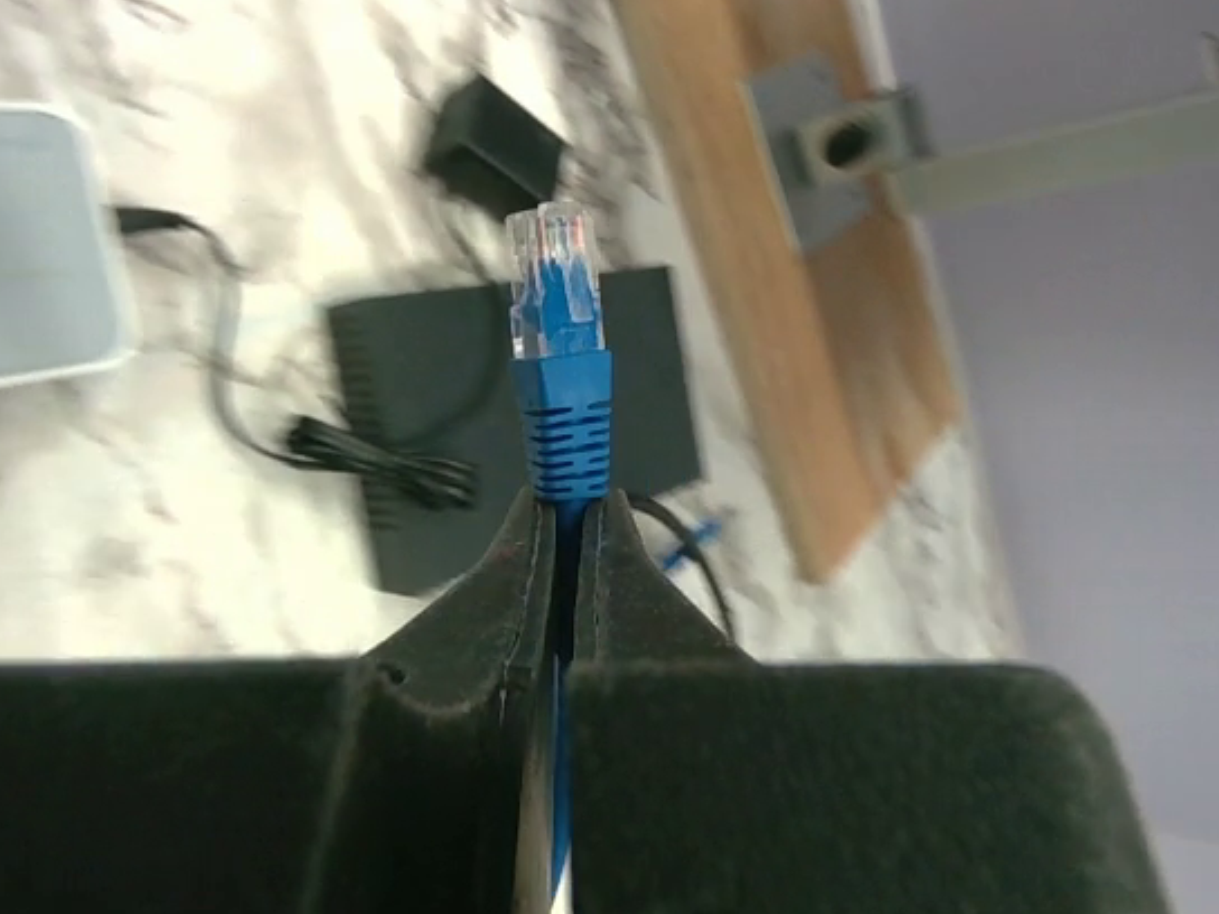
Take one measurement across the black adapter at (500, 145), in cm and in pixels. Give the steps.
Real size ≈ 4.2 cm
Edges: (459, 196), (528, 111)
Apparent size = √((528 - 459)² + (196 - 111)²) = 109 px
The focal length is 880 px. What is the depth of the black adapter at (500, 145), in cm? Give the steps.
Depth = focal length · real size / apparent size = 880 · 4.2 / 109 = 33.9 cm
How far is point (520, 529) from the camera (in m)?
0.122
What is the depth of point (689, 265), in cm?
44.4
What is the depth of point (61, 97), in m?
0.244
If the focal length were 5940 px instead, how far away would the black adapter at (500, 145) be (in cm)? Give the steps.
Depth = focal length · real size / apparent size = 5940 · 4.2 / 109 = 228.9 cm
